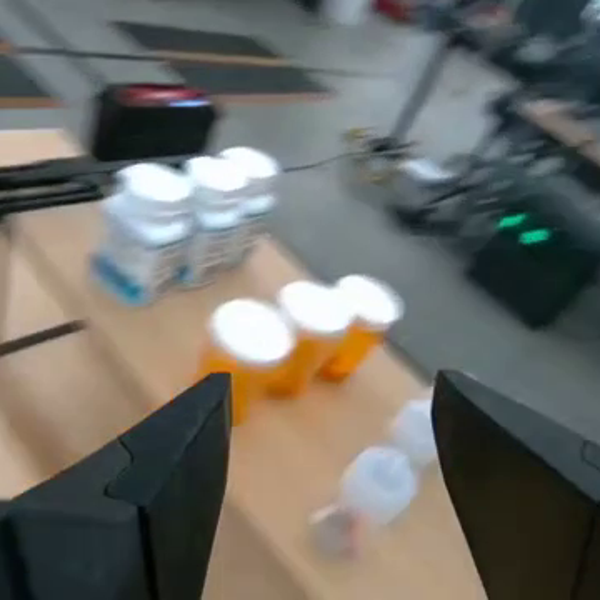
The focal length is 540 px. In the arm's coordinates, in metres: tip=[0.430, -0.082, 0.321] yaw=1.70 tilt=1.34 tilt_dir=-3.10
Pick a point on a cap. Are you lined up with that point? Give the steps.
Cap: at (249, 327)
Going straight down, the gripper lands: below the image
Error right in the image ~ 0.010 m
Error up in the image ~ 0.167 m
Image right, in the arm's axes = (cos(yaw), sin(yaw)) = (cos(1.70), sin(1.70)) = (-0.129, 0.992)
Image up, in the arm's axes = (-sin(yaw), cos(yaw)) = (-0.992, -0.129)
Move = error right * image right + error up * image up = 0.010 * (-0.129, 0.992) + 0.167 * (-0.992, -0.129) = (-0.167, -0.012) m
New position = tip + move = (0.430, -0.082) + (-0.167, -0.012) = (0.263, -0.094) m
Length of the move = sqrt((-0.167)**2 + (-0.012)**2) = 0.167 m
Lined up (within 0.02 m)? 0.167 >= 0.02, so no
